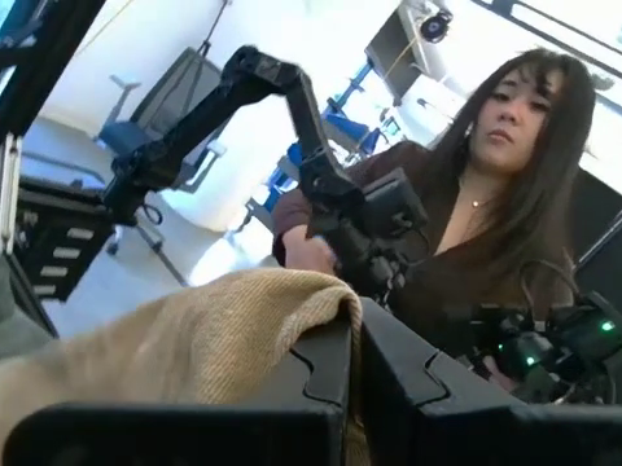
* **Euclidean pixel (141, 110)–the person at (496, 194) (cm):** 237.9
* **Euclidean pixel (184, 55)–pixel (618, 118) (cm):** 356.5
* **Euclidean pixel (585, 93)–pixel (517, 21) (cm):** 203.4
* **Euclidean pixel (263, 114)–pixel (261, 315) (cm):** 317.6
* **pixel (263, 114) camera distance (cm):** 312.5
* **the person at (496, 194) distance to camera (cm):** 67.6
